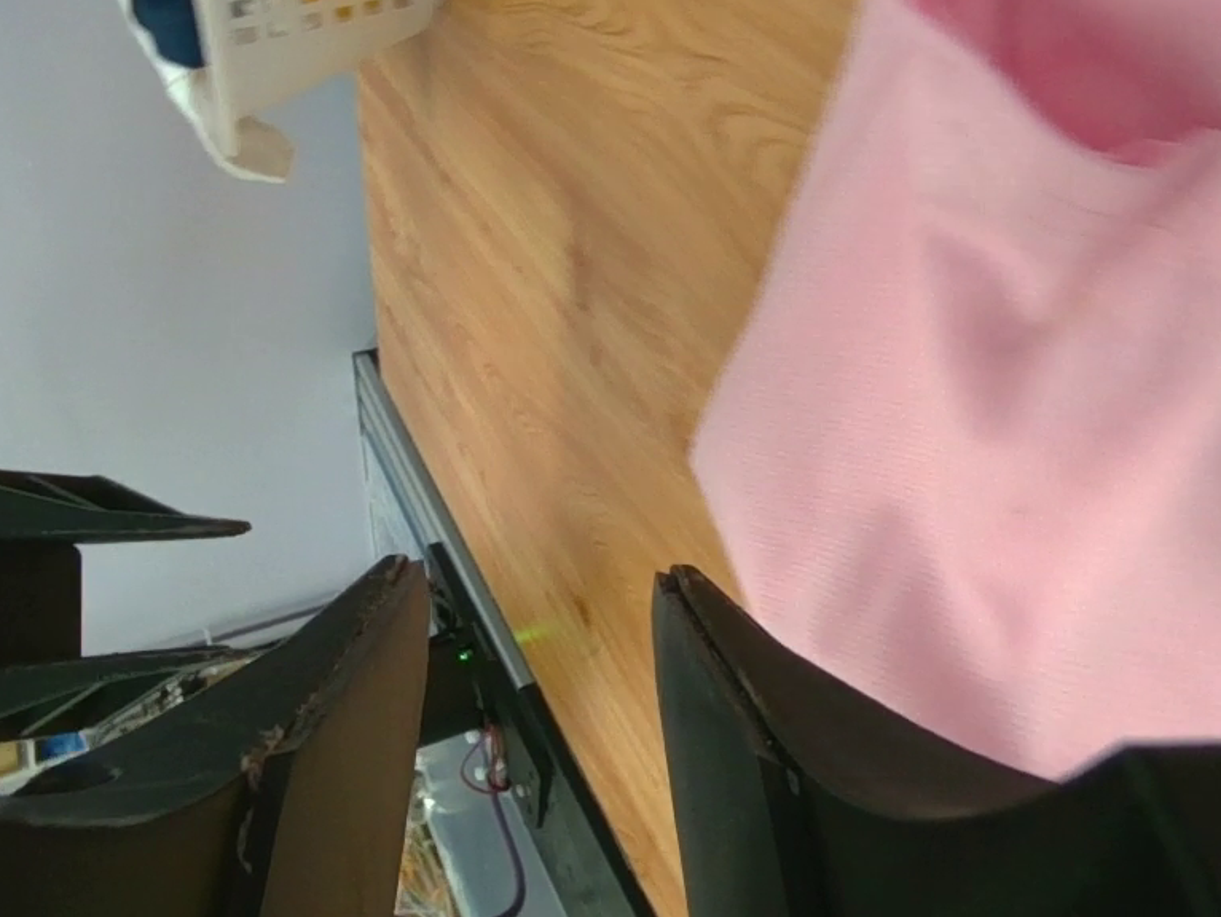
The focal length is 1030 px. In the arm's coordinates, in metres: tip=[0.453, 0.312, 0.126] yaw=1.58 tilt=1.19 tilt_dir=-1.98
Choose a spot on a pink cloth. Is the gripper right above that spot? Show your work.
Pink cloth: pixel (1135, 471)
Spot straight below the gripper: (1079, 431)
Error right in the image ≈ 0.012 m
Error up in the image ≈ -0.002 m
Image right, in the arm's axes = (cos(yaw), sin(yaw)) = (cos(1.58), sin(1.58)) = (-0.009, 1.000)
Image up, in the arm's axes = (-sin(yaw), cos(yaw)) = (-1.000, -0.009)
Move = error right * image right + error up * image up = 0.012 * (-0.009, 1.000) + (-0.002) * (-1.000, -0.009) = (0.002, 0.012) m
New position = tip + move = (0.453, 0.312) + (0.002, 0.012) = (0.455, 0.324) m
Length of the move = sqrt(0.002^2 + 0.012^2) = 0.012 m
Lined up (within 0.02 m)? 0.012 < 0.02, so yes
